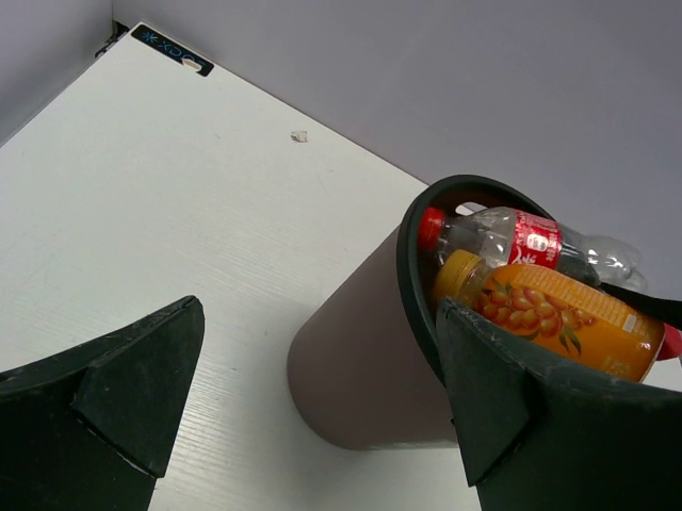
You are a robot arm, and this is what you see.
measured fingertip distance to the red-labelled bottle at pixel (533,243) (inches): 7.0
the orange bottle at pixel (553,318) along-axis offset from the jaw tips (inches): 1.3
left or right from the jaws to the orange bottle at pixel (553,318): right
